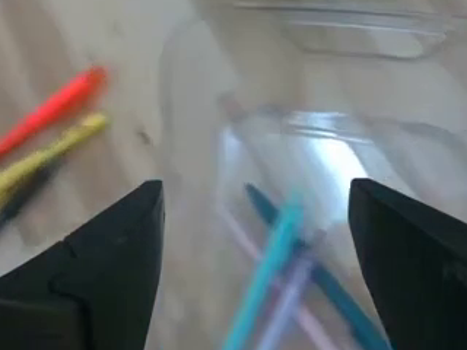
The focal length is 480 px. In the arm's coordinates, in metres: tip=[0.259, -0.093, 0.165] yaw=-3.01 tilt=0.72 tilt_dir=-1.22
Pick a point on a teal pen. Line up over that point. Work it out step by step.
Teal pen: at (264, 266)
Going straight down, the gripper lands at: (283, 245)
Gap right in the image ≈ -0.010 m
Gap up in the image ≈ -0.011 m
Image right, in the arm's axes = (cos(yaw), sin(yaw)) = (cos(-3.01), sin(-3.01)) = (-0.991, -0.131)
Image up, in the arm's axes = (-sin(yaw), cos(yaw)) = (0.131, -0.991)
Move = gap right × image right + gap up × image up = -0.010 × (-0.991, -0.131) + (-0.011) × (0.131, -0.991) = (0.008, 0.012) m
Goal = tip + move = (0.259, -0.093) + (0.008, 0.012) = (0.267, -0.081) m
Distance to move = √(0.008² + 0.012²) = 0.014 m
Already lined up (within 0.02 m)? 0.014 < 0.02, so yes
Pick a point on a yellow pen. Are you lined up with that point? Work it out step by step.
Yellow pen: at (22, 174)
Going straight down, the gripper lands at: (283, 245)
Gap right in the image ≈ -0.169 m
Gap up in the image ≈ 0.047 m
Image right, in the arm's axes = (cos(yaw), sin(yaw)) = (cos(-3.01), sin(-3.01)) = (-0.991, -0.131)
Image up, in the arm's axes = (-sin(yaw), cos(yaw)) = (0.131, -0.991)
Move = gap right × image right + gap up × image up = -0.169 × (-0.991, -0.131) + 0.047 × (0.131, -0.991) = (0.174, -0.024) m
Goal = tip + move = (0.259, -0.093) + (0.174, -0.024) = (0.433, -0.117) m
Distance to move = √(0.174² + (-0.024)²) = 0.176 m
Lined up (within 0.02 m)? 0.176 ≥ 0.02, so no
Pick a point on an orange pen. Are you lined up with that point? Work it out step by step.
Orange pen: at (28, 127)
Going straight down, the gripper lands at: (283, 245)
Gap right in the image ≈ -0.169 m
Gap up in the image ≈ 0.079 m
Image right, in the arm's axes = (cos(yaw), sin(yaw)) = (cos(-3.01), sin(-3.01)) = (-0.991, -0.131)
Image up, in the arm's axes = (-sin(yaw), cos(yaw)) = (0.131, -0.991)
Move = gap right × image right + gap up × image up = -0.169 × (-0.991, -0.131) + 0.079 × (0.131, -0.991) = (0.178, -0.056) m
Goal = tip + move = (0.259, -0.093) + (0.178, -0.056) = (0.437, -0.149) m
Distance to move = √(0.178² + (-0.056)²) = 0.187 m
Lined up (within 0.02 m)? 0.187 ≥ 0.02, so no
